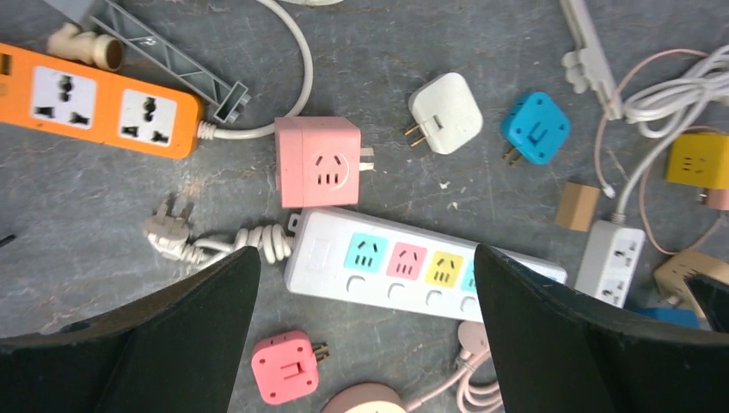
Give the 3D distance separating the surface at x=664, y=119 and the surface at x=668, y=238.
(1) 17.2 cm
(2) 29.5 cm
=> 1
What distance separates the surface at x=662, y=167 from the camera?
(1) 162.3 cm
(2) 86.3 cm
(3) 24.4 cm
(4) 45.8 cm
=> 4
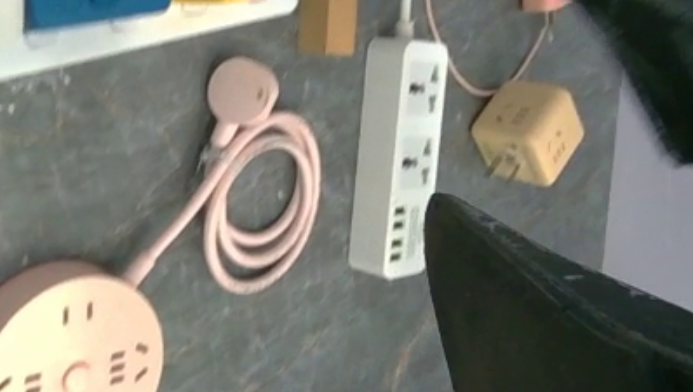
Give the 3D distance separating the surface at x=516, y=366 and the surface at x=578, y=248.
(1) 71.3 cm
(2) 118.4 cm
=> 1
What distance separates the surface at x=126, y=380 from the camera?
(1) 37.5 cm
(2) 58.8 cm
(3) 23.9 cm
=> 1
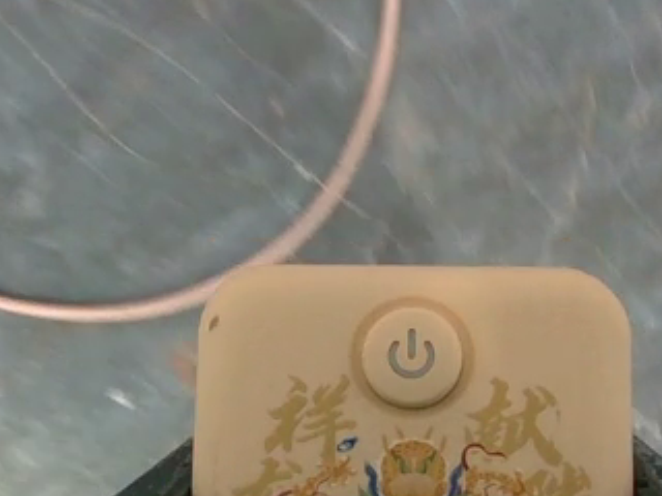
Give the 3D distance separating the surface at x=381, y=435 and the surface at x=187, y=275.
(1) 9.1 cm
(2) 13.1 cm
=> 2
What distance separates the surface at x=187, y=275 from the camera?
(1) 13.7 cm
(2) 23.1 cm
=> 2
